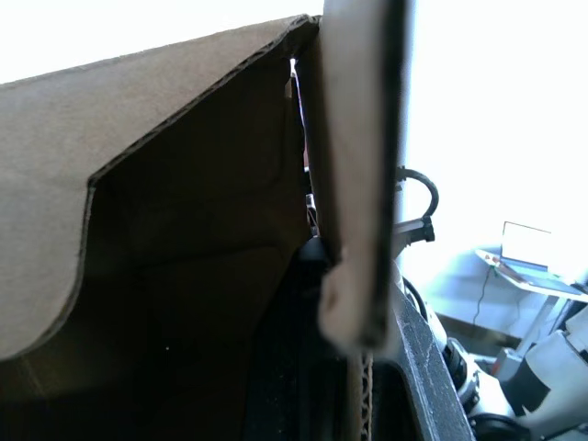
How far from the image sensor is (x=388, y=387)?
62mm

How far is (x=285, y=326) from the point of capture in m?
0.067

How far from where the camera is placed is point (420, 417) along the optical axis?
0.058m

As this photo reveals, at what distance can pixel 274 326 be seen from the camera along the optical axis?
0.068 m

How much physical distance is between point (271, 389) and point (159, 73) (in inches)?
2.11

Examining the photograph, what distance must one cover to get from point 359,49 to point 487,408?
358 mm

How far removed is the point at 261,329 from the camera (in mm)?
67

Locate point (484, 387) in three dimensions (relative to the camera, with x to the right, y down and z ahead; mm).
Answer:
(173, 152, 324)

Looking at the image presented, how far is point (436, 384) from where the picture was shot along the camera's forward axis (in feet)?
0.203

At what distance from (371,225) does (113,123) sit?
0.042 meters

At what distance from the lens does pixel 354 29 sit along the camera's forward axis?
6.1 cm

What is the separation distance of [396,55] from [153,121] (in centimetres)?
3.5

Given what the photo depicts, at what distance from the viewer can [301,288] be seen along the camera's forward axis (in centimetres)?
7.4

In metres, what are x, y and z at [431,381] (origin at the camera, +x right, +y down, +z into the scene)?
(0.024, 0.028, 0.062)

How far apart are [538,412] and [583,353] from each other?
0.219 feet

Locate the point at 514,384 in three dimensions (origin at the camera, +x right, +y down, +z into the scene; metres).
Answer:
(0.216, 0.162, 0.350)

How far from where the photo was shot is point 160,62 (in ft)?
0.189
